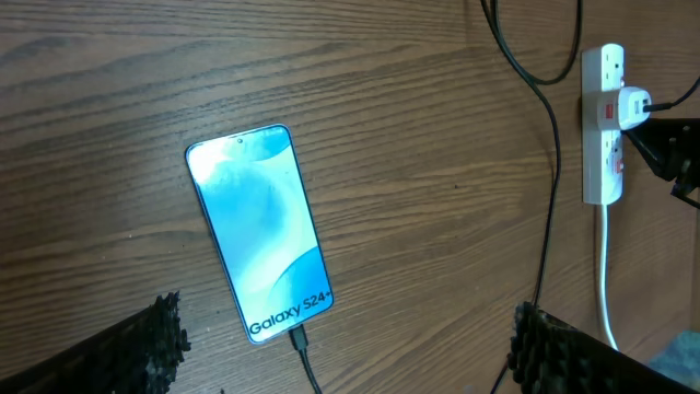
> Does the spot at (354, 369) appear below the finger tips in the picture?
yep
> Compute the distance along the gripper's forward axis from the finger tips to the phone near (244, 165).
~168mm
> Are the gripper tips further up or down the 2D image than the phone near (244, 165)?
down
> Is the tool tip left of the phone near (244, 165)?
nope
